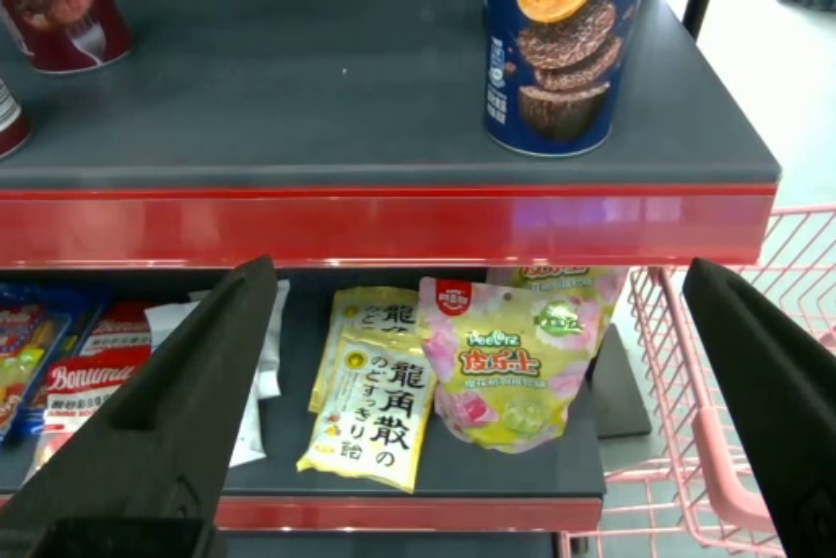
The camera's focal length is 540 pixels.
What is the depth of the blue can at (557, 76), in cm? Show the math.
Physical size ≈ 5.8 cm
Edge pixels: (488, 74), (619, 79)
Apparent size = √((619 − 488)² + (79 − 74)²) = 131 px
Distance from the camera = focal length × physical size / apparent size = 540 × 5.8 / 131 = 23.9 cm
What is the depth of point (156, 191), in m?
0.261
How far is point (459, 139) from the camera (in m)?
0.271
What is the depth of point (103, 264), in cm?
27.5
